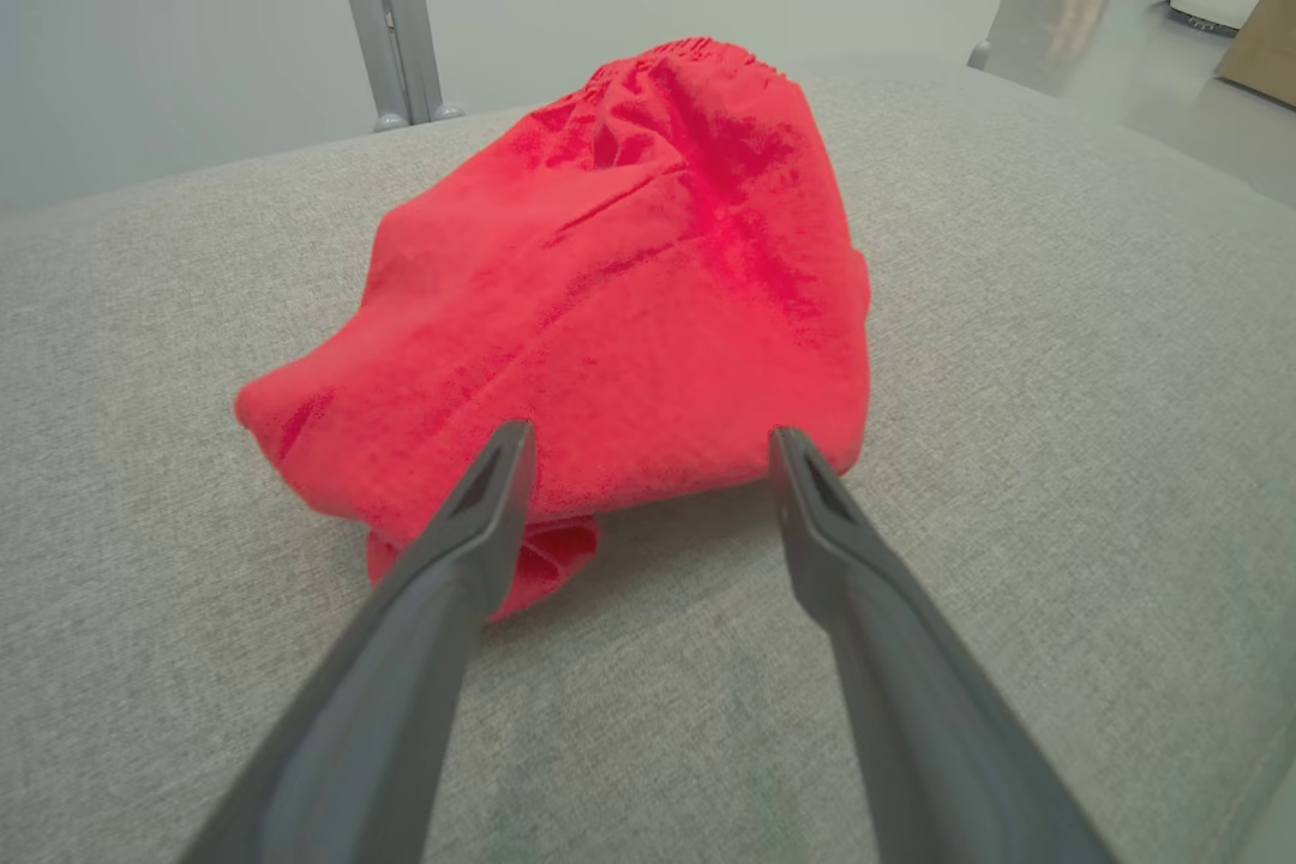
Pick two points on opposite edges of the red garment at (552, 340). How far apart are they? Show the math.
Actual size: about 16.6 cm
Edges: (271, 461), (844, 216)
Apparent size = sqrt((844 - 271)^2 + (461 - 216)^2) = 623 px
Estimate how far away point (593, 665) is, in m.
0.145
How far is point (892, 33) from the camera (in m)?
0.927
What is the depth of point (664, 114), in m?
0.203
